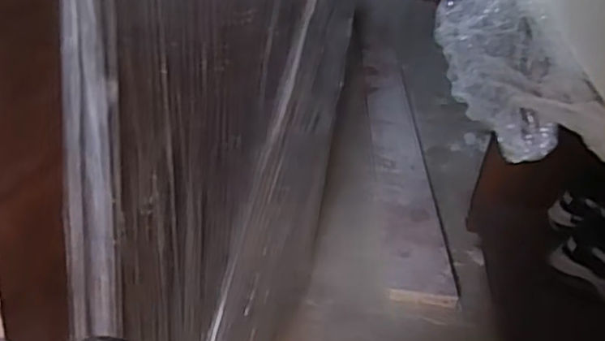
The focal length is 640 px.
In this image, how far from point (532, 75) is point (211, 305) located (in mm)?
282

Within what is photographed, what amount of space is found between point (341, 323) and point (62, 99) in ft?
2.331

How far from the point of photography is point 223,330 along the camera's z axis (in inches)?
20.99

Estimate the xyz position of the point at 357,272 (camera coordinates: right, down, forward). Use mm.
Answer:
(84, 156, 974)

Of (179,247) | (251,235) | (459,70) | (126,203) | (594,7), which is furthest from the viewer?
(251,235)

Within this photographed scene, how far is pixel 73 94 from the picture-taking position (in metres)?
0.231

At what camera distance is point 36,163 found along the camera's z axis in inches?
8.66

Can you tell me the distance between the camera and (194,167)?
366mm

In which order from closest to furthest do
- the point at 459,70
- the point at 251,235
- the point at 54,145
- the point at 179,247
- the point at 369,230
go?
the point at 54,145 → the point at 179,247 → the point at 459,70 → the point at 251,235 → the point at 369,230

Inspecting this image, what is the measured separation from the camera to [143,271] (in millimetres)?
334

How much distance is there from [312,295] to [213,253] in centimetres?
49.0

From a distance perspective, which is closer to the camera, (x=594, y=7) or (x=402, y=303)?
(x=594, y=7)

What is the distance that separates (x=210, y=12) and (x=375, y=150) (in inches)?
39.51

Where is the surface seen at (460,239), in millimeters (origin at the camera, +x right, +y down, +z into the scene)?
(273, 120, 1104)

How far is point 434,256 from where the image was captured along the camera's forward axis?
3.348ft

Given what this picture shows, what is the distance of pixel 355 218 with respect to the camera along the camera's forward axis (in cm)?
108.4

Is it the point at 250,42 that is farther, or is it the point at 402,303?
the point at 402,303

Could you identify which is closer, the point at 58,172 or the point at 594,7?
the point at 58,172

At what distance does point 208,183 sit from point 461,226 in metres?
0.813

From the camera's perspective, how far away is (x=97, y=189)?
26.3 centimetres

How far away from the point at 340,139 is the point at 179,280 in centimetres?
96.5

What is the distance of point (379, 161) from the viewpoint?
1278 millimetres

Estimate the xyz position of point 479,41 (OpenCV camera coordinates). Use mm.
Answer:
(140, -103, 505)
